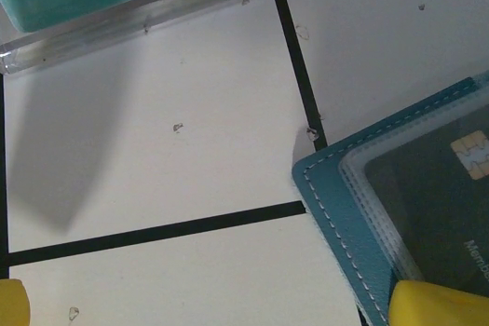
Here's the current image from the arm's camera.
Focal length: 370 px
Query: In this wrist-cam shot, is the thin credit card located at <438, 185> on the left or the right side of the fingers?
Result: right
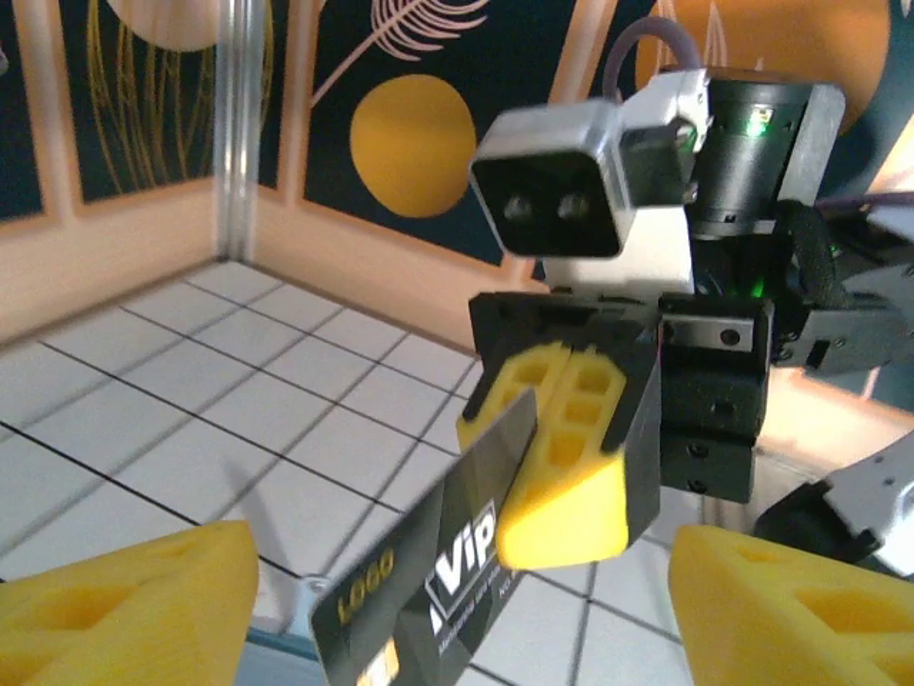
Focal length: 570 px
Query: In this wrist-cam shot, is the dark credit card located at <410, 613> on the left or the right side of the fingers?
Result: left
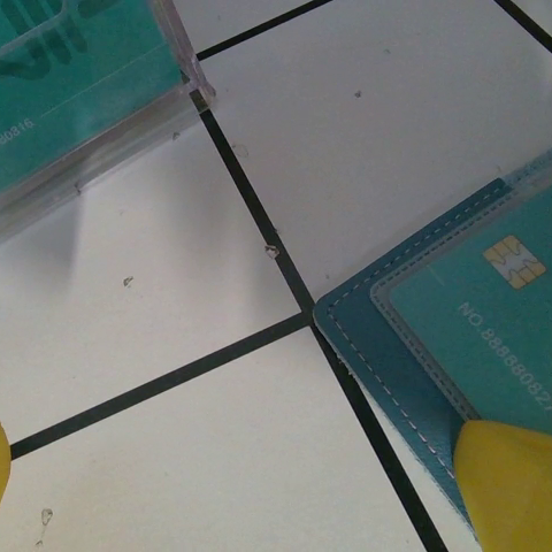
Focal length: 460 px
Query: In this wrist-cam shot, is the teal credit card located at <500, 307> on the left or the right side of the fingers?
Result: right
